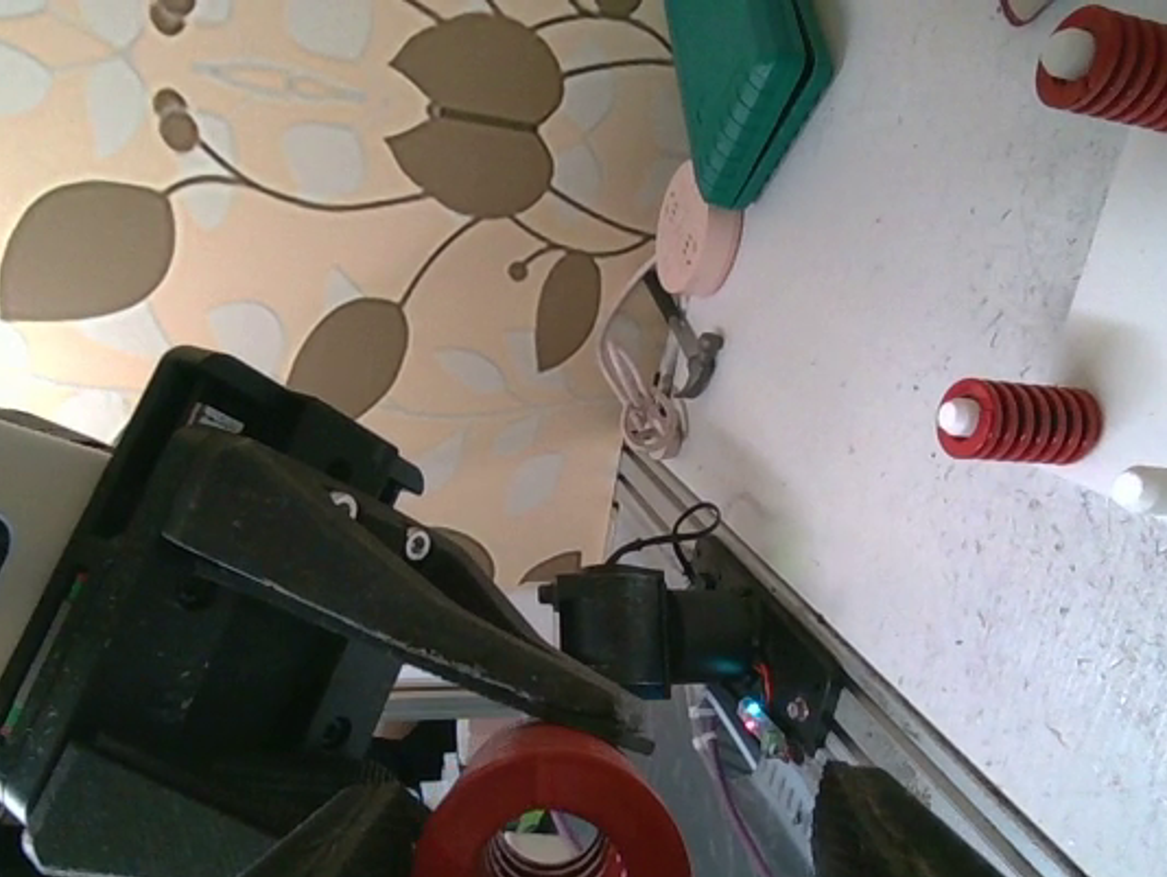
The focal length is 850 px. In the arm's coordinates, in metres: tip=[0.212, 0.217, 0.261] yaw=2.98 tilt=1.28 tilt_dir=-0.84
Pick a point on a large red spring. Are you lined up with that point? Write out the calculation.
Large red spring: at (1135, 71)
Where the gripper would land if it went straight down: (596, 814)
Error right in the image ≈ -0.068 m, ignoring height (the point only appears right of the landing spot because of the viewpoint)
Error up in the image ≈ 0.202 m
Image right, in the arm's axes = (cos(yaw), sin(yaw)) = (cos(2.98), sin(2.98)) = (-0.987, 0.161)
Image up, in the arm's axes = (-sin(yaw), cos(yaw)) = (-0.161, -0.987)
Move = error right × image right + error up × image up = -0.068 × (-0.987, 0.161) + 0.202 × (-0.161, -0.987) = (0.035, -0.210) m
New position = tip + move = (0.212, 0.217) + (0.035, -0.210) = (0.247, 0.007) m
Distance to move = √(0.035² + (-0.210)²) = 0.213 m
Lined up (within 0.02 m)? 0.213 ≥ 0.02, so no
